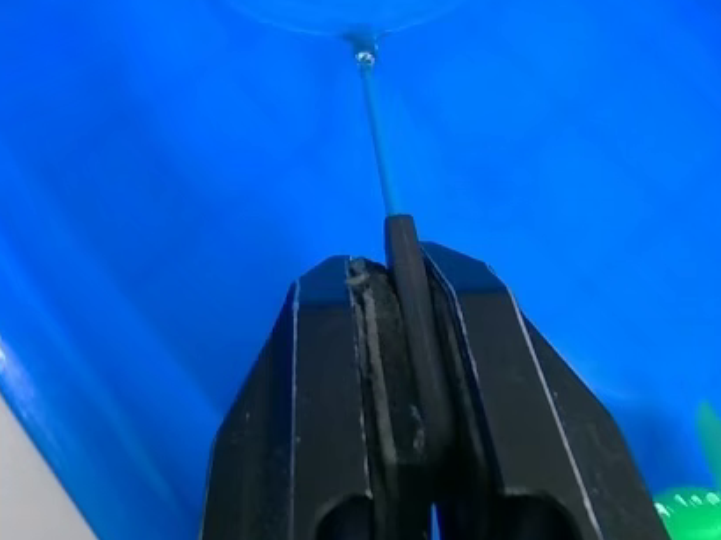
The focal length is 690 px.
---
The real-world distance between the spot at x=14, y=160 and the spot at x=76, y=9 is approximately 0.04 metres.
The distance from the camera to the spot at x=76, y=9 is 0.17 metres.
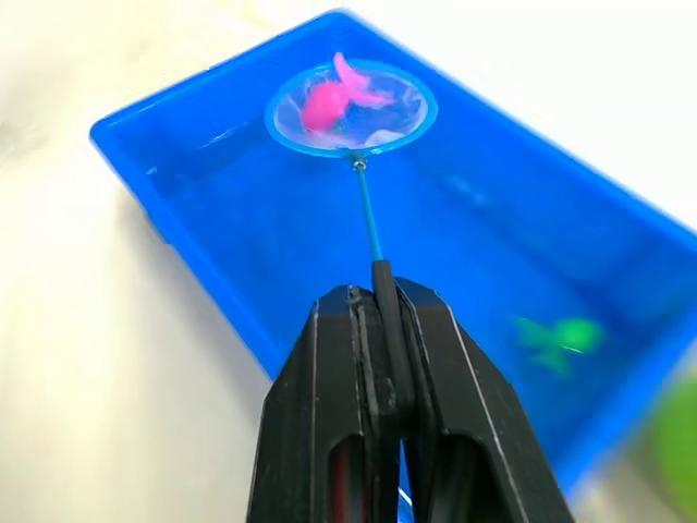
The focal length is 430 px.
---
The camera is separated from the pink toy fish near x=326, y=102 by 0.19 metres.
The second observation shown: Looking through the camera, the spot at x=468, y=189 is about 0.26 metres away.
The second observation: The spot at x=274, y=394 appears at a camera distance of 0.06 metres.
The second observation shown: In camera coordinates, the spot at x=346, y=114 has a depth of 0.19 metres.
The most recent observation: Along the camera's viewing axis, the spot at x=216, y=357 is 0.23 metres out.
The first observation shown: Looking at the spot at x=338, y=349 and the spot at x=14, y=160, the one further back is the spot at x=14, y=160.
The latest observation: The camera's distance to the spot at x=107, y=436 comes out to 0.22 metres.
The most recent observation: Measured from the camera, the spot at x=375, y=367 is 0.07 metres away.
